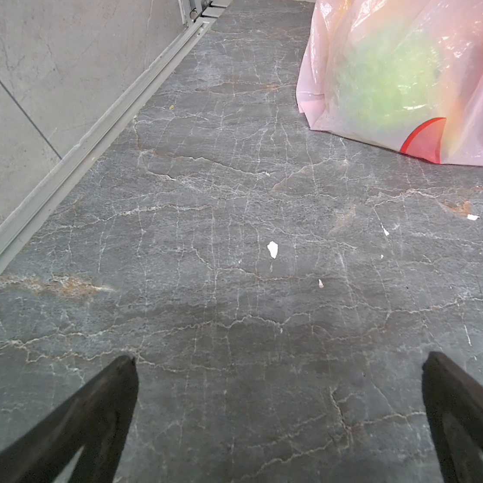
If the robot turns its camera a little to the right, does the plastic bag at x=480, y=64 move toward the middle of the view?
Yes.
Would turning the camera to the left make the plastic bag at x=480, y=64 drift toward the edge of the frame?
Yes.
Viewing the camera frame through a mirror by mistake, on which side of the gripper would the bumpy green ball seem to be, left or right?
Left.
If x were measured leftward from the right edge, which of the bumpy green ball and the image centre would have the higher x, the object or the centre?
The centre.
